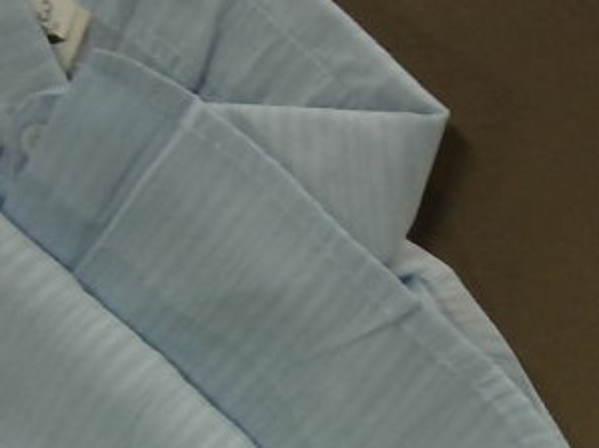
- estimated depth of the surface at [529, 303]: 24.9 cm.
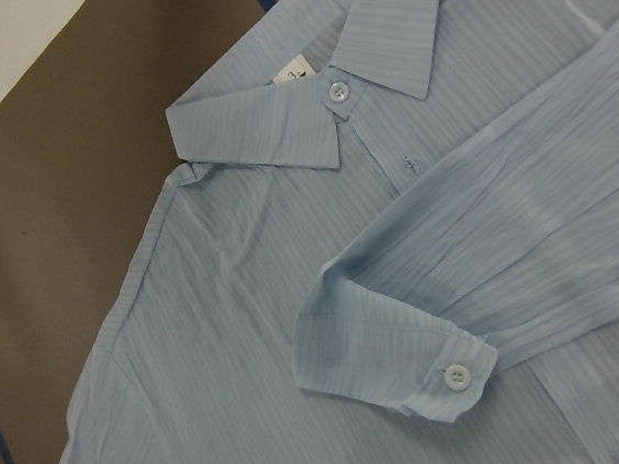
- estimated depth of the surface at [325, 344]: 30.1 cm.
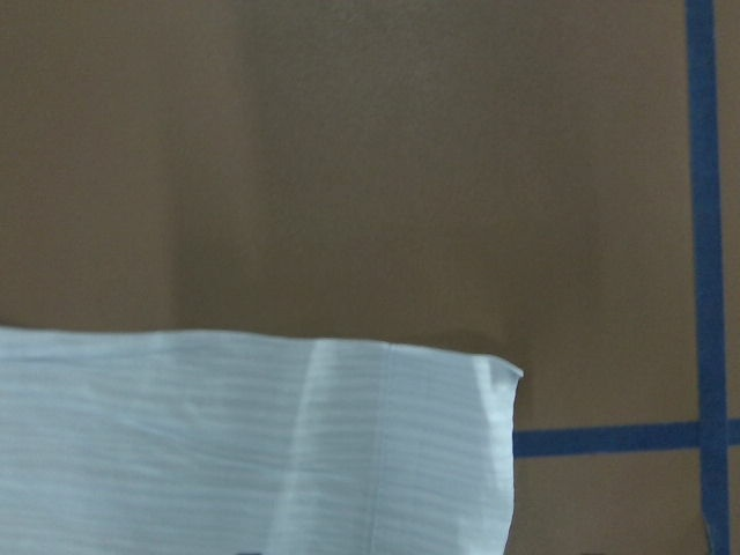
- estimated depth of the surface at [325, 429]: 19.6 cm.
